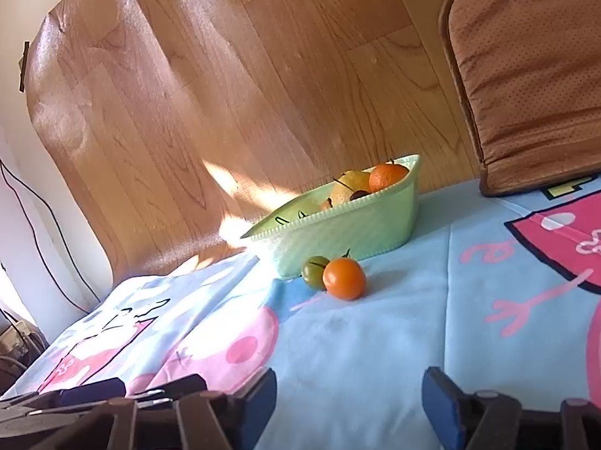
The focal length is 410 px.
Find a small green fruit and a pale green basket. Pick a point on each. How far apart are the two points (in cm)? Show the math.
Small green fruit: at (313, 271), depth ≈ 32.7 cm
Pale green basket: at (357, 234), depth ≈ 34.5 cm
Gap in the image plane ≈ 4.7 cm
Depth gap = 34.5 - 32.7 = 1.8 cm
Total distance = sqrt(gap in the image plane^2 + depth gap^2) = sqrt(4.7^2 + 1.8^2) = 5.0 cm
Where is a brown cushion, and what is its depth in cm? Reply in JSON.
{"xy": [594, 63], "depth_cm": 37.5}
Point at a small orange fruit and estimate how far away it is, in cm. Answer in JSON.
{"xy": [345, 278], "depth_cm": 28.7}
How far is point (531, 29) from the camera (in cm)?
37.6
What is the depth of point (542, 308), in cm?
19.3
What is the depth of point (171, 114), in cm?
55.2
